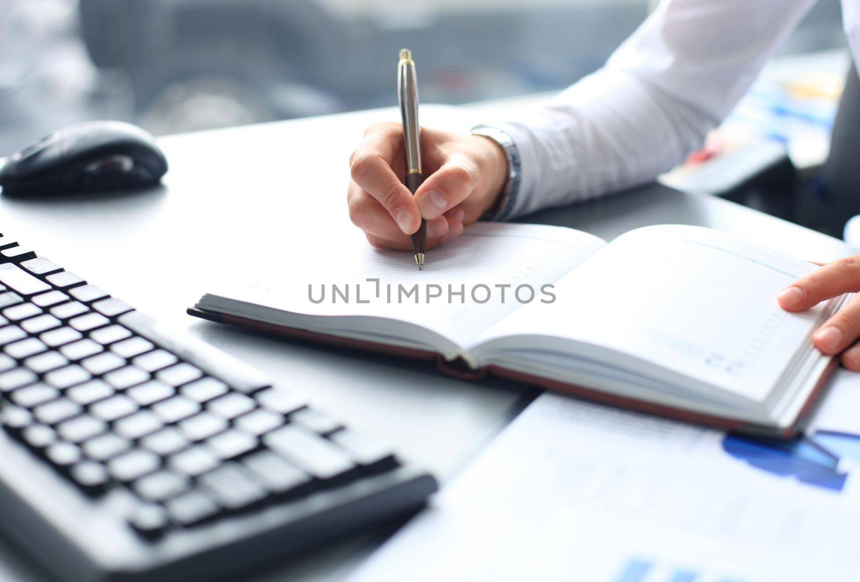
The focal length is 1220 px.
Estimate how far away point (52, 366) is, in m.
0.538
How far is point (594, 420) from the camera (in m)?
0.554
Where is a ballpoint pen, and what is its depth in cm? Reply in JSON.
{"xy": [411, 141], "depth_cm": 73.7}
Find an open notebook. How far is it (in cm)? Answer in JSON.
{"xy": [571, 316], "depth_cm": 58.4}
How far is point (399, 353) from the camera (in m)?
0.596
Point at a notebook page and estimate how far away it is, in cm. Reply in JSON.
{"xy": [428, 292], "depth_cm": 63.1}
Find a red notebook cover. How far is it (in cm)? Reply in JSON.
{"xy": [533, 380], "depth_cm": 57.5}
